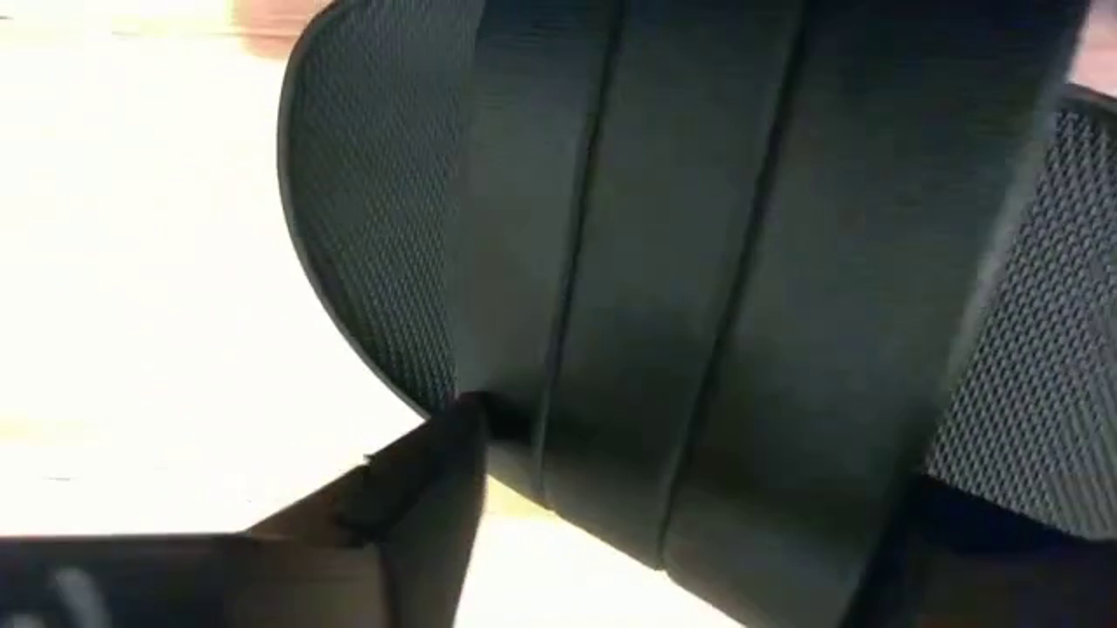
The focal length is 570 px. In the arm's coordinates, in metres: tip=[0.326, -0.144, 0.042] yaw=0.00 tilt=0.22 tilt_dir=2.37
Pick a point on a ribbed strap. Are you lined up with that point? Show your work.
Ribbed strap: pixel (700, 262)
Going straight down, the gripper lands at: (615, 417)
Offset right in the picture ≈ 0.013 m
Offset up in the picture ≈ 0.032 m
Picture right, in the arm's axes = (cos(yaw), sin(yaw)) = (cos(0.00), sin(0.00)) = (1.000, 0.000)
Picture up, in the arm's axes = (-sin(yaw), cos(yaw)) = (0.000, 1.000)
Move = offset right · picture right + offset up · picture up = 0.013 · (1.000, 0.000) + 0.032 · (0.000, 1.000) = (0.013, 0.032) m
Target = tip + move = (0.326, -0.144) + (0.013, 0.032) = (0.339, -0.112) m
Distance to move = √(0.013² + 0.032²) = 0.035 m
Lined up (within 0.02 m)? 0.035 ≥ 0.02, so no
